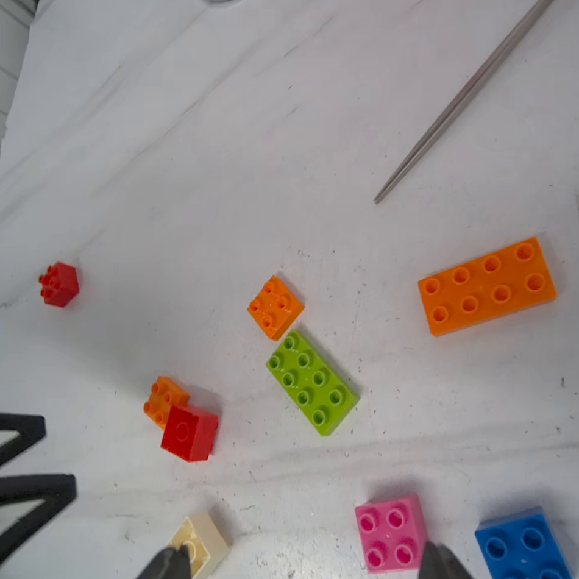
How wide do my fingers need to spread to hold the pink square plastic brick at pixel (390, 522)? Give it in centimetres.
about 3.5 centimetres

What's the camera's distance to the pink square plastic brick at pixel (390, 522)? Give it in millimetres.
about 213 millimetres

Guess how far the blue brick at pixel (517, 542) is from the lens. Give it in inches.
about 7.3 inches

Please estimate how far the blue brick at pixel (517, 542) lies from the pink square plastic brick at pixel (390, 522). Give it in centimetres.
about 5.8 centimetres

